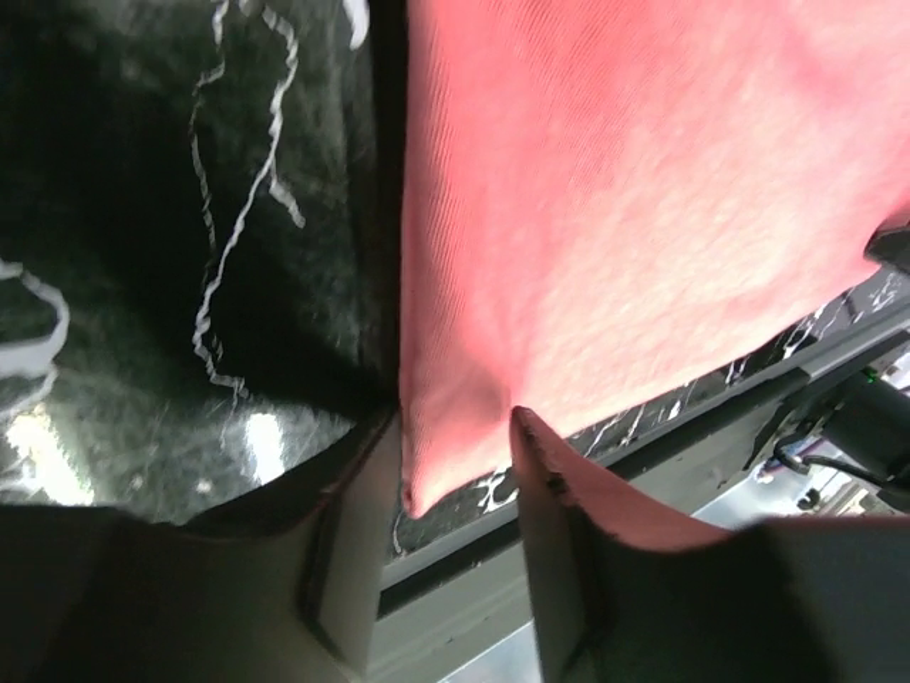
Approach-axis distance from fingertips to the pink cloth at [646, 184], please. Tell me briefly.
The approach depth from the fingertips to the pink cloth at [646, 184] is about 1.5 inches.
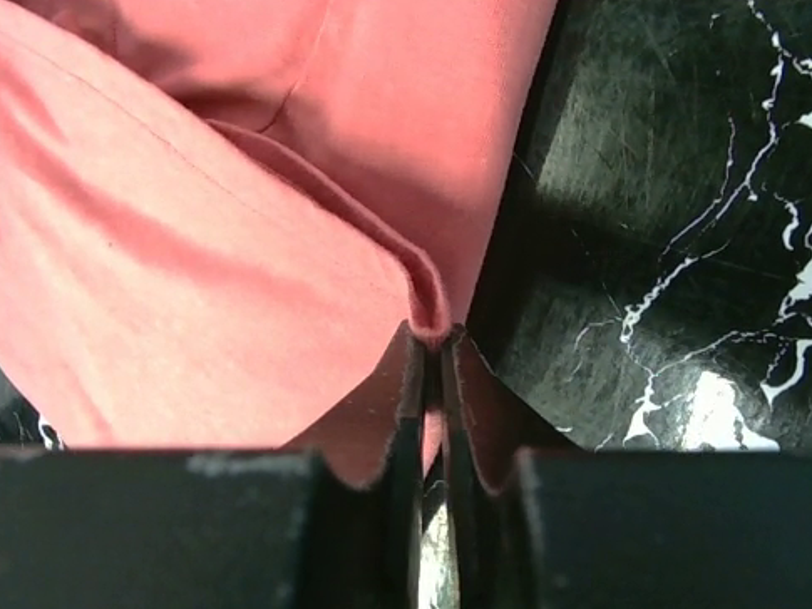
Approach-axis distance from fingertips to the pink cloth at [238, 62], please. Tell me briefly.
The approach depth from the fingertips to the pink cloth at [238, 62] is about 3.2 inches.
